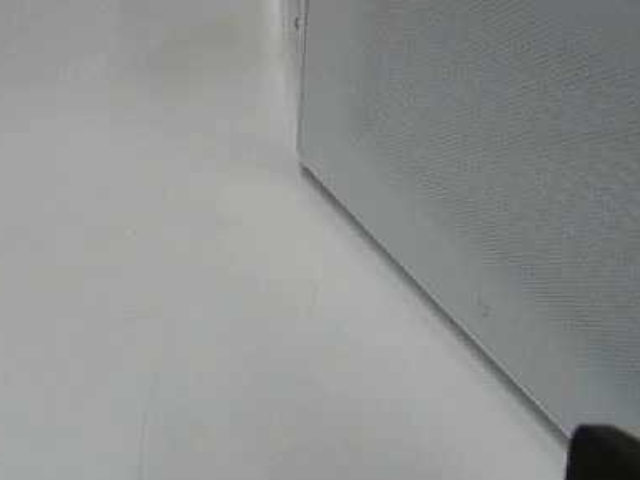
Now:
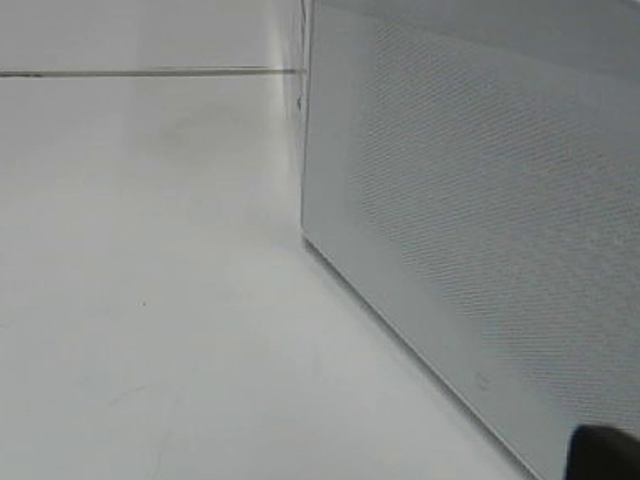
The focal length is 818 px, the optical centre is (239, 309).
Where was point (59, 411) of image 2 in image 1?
[50, 342]
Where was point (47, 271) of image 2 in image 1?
[36, 200]
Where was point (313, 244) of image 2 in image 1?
[310, 171]
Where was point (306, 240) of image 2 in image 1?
[303, 166]
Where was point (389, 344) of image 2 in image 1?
[388, 274]
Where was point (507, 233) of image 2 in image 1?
[514, 154]
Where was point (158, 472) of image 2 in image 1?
[153, 403]
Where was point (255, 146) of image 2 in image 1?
[250, 71]
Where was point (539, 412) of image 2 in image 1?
[541, 340]
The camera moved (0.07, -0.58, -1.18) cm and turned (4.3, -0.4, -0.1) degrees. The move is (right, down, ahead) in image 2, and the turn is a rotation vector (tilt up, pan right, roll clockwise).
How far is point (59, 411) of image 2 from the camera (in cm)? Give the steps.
In image 1: (50, 342)
Lens distortion: small
Corrected for the turn = (50, 342) rotated by (-4.3, 0.4, 0.1) degrees = (55, 403)
Disparity in y = 403 - 411 = -8 px, too small to triangulate
Estimated depth ≈ 47.7 cm
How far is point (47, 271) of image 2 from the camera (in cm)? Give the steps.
In image 1: (36, 200)
Lens distortion: small
Corrected for the turn = (36, 200) rotated by (-4.3, 0.4, 0.1) degrees = (44, 262)
Disparity in y = 262 - 271 = -9 px, too small to triangulate
Estimated depth ≈ 56.1 cm
